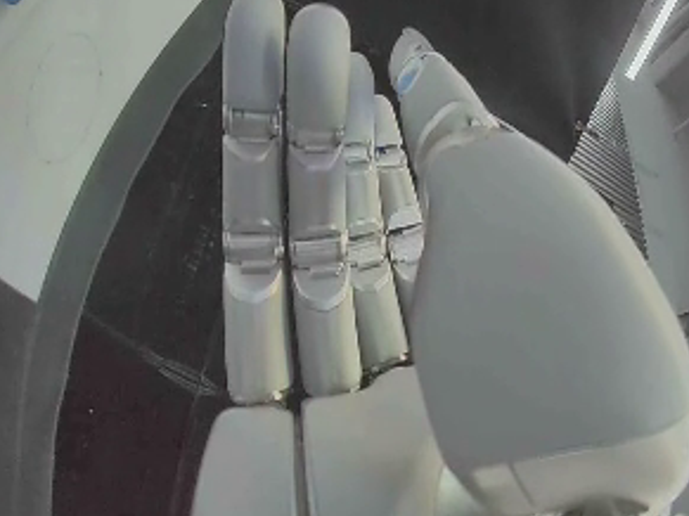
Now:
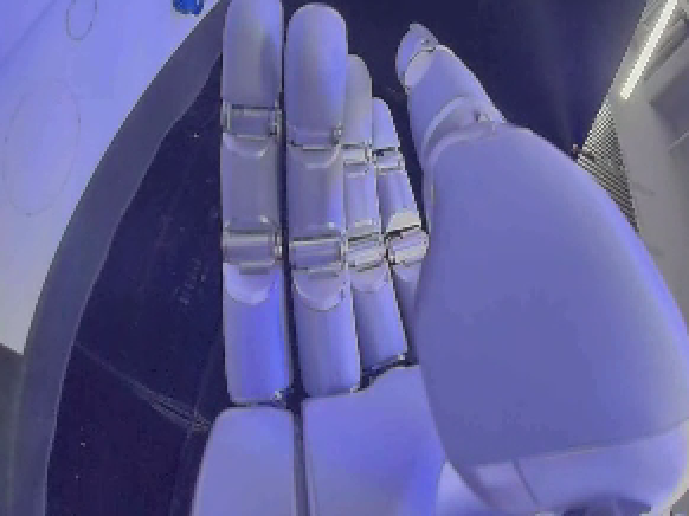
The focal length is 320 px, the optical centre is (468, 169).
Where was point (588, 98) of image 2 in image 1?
[593, 77]
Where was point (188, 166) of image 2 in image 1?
[196, 136]
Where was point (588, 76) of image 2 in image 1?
[593, 54]
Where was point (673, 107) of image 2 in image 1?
[679, 91]
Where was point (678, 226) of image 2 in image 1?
[681, 208]
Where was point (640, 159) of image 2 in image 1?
[644, 140]
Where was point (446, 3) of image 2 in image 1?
out of view
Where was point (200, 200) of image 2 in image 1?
[208, 168]
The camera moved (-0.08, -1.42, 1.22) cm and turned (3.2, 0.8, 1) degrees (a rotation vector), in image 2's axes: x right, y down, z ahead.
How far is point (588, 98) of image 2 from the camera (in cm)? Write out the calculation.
Match in image 1: (593, 77)
Lens distortion: too large to triangulate
Depth ≈ 135.5 cm
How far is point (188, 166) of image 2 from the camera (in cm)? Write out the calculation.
Match in image 1: (196, 136)
Lens distortion: too large to triangulate
Depth ≈ 62.8 cm
